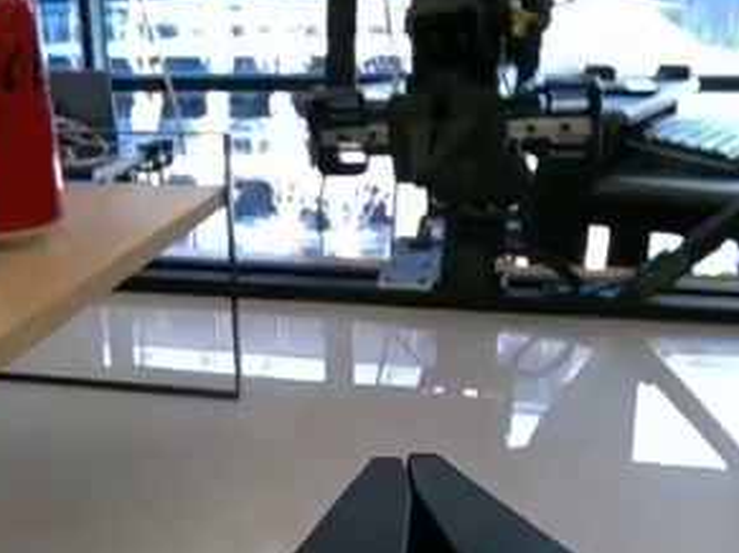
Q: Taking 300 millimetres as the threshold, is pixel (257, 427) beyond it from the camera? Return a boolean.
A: True
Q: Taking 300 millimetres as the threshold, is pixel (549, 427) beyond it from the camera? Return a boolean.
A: True
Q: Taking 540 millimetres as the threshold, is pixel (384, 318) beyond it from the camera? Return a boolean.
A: True
